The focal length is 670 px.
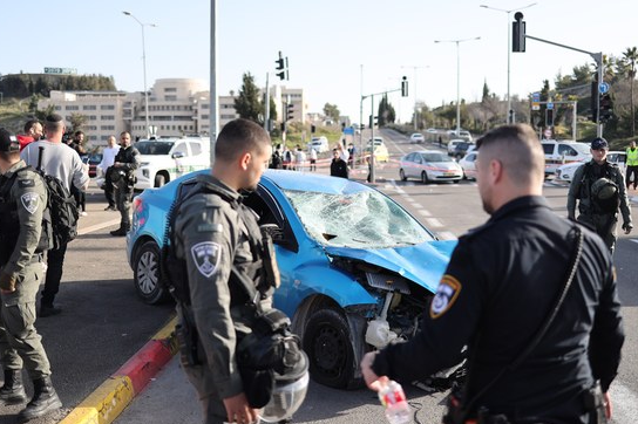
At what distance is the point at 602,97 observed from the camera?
907 inches

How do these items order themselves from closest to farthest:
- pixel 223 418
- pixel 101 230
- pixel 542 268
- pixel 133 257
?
pixel 542 268, pixel 223 418, pixel 133 257, pixel 101 230

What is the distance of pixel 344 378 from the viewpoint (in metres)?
4.92

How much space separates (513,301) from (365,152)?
56.8m

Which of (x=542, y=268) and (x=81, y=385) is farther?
(x=81, y=385)

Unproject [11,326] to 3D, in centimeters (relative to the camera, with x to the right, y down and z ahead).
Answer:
(-189, 70, 417)

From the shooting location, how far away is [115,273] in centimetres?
887

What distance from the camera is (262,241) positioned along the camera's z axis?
2842mm

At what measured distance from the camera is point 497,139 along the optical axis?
2.20 m

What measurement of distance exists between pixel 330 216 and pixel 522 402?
3784 millimetres

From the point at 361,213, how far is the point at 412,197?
17132mm

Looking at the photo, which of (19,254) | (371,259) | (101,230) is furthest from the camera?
(101,230)

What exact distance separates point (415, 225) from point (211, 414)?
386 centimetres

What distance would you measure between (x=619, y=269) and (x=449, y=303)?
8.78 meters

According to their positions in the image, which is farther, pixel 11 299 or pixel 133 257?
pixel 133 257

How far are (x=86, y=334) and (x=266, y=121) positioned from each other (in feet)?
94.3

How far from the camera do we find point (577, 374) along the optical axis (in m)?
2.17

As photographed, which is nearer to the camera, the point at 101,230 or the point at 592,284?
the point at 592,284

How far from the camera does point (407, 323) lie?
496 cm

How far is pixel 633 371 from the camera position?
5456 millimetres

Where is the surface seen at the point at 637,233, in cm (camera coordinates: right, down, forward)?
(663, 45, 1389)

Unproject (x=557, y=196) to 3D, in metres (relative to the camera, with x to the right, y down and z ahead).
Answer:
(8.12, -0.54, 22.74)

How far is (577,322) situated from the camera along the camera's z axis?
2.13 metres
